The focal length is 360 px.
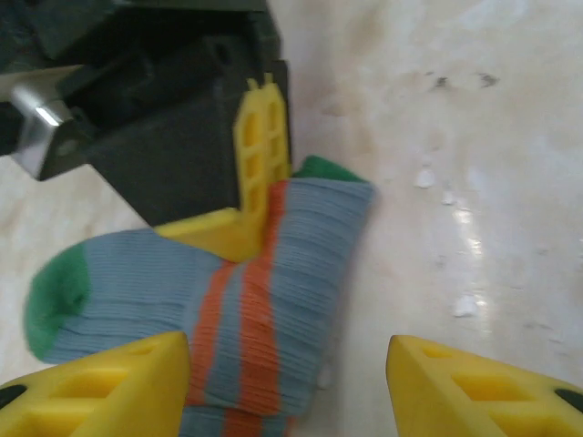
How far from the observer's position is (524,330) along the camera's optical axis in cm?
10.5

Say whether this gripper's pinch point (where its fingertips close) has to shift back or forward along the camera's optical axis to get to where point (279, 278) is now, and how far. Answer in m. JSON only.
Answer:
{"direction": "forward", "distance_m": 0.023}

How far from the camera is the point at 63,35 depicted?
0.073 meters

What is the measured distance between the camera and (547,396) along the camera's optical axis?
2.43 inches

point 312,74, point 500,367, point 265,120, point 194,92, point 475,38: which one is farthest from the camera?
point 312,74

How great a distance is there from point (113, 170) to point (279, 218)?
0.183 ft

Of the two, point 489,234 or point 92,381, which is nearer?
point 92,381

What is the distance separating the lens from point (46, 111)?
0.409 ft

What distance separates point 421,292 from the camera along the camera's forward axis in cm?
12.3

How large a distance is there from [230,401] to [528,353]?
8.7 centimetres

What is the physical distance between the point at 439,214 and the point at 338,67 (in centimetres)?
9.0

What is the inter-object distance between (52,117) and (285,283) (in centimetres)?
10.1

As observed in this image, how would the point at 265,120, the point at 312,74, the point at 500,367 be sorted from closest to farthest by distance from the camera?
the point at 500,367, the point at 265,120, the point at 312,74

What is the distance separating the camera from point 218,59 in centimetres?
9.3

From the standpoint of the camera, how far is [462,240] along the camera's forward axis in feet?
0.397

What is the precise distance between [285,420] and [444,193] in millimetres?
95

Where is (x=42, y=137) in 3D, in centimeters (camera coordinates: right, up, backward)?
(-9.0, 3.1, -13.1)

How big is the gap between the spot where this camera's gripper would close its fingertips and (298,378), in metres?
0.023

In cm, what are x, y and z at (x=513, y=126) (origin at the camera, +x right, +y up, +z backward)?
(7.9, 3.3, -12.4)

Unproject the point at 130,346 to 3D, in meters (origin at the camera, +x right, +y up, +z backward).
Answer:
(-0.035, -0.029, -0.081)

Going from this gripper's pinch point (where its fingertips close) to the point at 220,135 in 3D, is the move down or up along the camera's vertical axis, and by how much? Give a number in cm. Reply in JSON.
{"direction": "up", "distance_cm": 5.7}

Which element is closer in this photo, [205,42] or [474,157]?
[205,42]

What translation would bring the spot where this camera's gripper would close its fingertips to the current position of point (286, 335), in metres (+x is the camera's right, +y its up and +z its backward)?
(-0.001, -0.001, -0.018)

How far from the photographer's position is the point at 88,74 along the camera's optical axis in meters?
0.104

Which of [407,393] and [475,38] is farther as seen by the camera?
[475,38]

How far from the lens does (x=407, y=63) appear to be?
0.153m

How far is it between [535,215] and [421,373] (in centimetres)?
7.3
